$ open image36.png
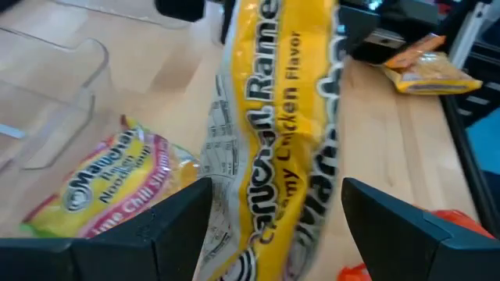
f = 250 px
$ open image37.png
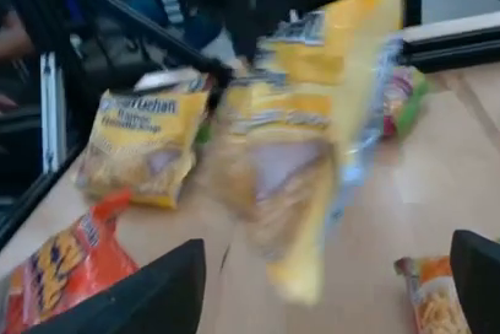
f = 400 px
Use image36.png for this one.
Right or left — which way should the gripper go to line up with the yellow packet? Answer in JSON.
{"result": "right"}
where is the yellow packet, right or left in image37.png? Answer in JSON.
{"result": "left"}
